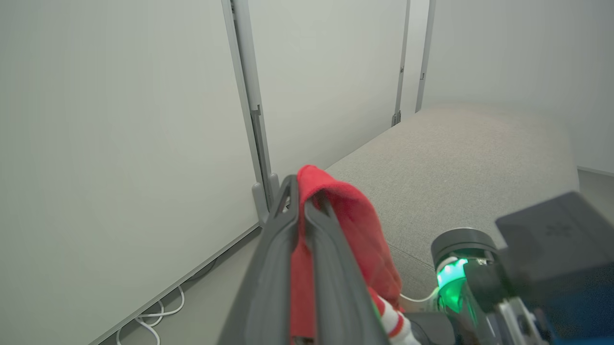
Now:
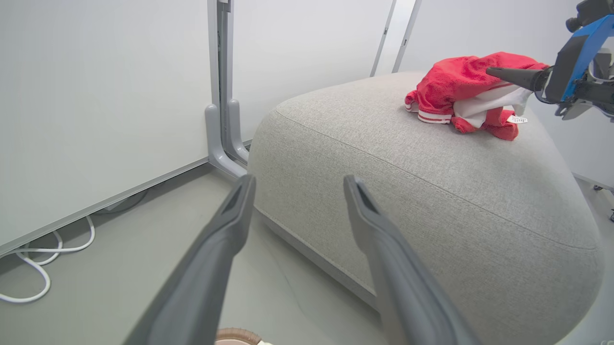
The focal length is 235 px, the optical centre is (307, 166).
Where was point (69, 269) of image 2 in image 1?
[171, 328]
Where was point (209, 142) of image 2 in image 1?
[258, 211]
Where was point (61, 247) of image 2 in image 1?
[163, 311]
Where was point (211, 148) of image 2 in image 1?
[260, 215]
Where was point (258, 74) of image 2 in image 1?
[289, 148]
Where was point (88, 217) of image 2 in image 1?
[179, 286]
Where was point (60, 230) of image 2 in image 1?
[162, 299]
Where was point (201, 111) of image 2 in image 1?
[249, 189]
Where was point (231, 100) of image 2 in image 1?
[271, 174]
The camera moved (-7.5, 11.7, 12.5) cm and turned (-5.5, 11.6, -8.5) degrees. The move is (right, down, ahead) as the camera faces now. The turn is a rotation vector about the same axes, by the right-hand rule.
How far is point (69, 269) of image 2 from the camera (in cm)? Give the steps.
Match in image 1: (171, 328)
Lens distortion: too large to triangulate
Estimated depth ≈ 45.8 cm
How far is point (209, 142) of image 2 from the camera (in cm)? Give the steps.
Match in image 1: (258, 211)
Lens distortion: small
Corrected for the turn = (258, 211) rotated by (5.5, -11.6, 8.5) degrees = (202, 178)
Shift in y = 178 − 142 = 36 px
Pixels from centre = 178 − 166 = 12 px
Depth = (focal length × move down − pixels from centre × move ahead) / shift = (235 × 11.7 − 12 × 12.5) / 36 = (2749.5 − 150) / 36 = 2599.5 / 36 = 72.2 cm
